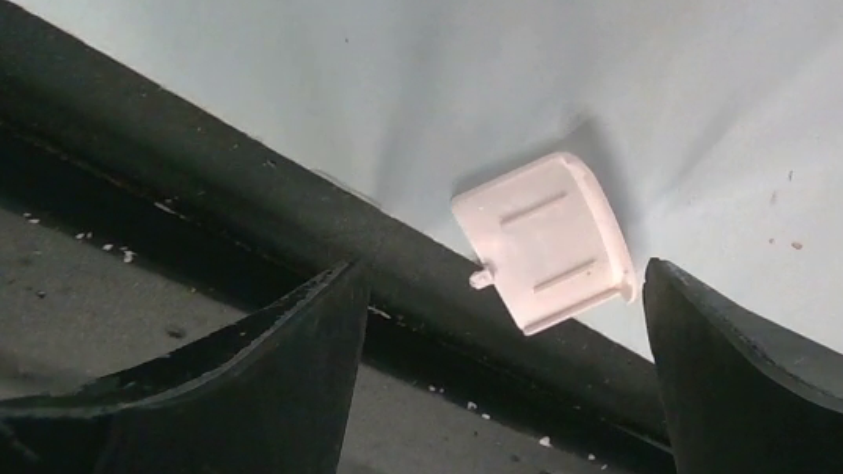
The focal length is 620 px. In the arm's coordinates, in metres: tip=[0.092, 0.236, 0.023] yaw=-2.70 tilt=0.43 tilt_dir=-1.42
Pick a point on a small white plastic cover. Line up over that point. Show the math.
Small white plastic cover: pixel (542, 231)
Going straight down, the gripper lands at: (498, 247)
Offset right in the image ≈ 0.012 m
Offset up in the image ≈ 0.003 m
Image right, in the arm's axes = (cos(yaw), sin(yaw)) = (cos(-2.70), sin(-2.70)) = (-0.904, -0.427)
Image up, in the arm's axes = (-sin(yaw), cos(yaw)) = (0.427, -0.904)
Move = offset right · image right + offset up · image up = 0.012 · (-0.904, -0.427) + 0.003 · (0.427, -0.904) = (-0.010, -0.008) m
Target = tip + move = (0.092, 0.236) + (-0.010, -0.008) = (0.082, 0.228) m
Distance to move = √((-0.010)² + (-0.008)²) = 0.013 m
Lined up before the move (within 0.02 m)? 0.013 < 0.02, so yes
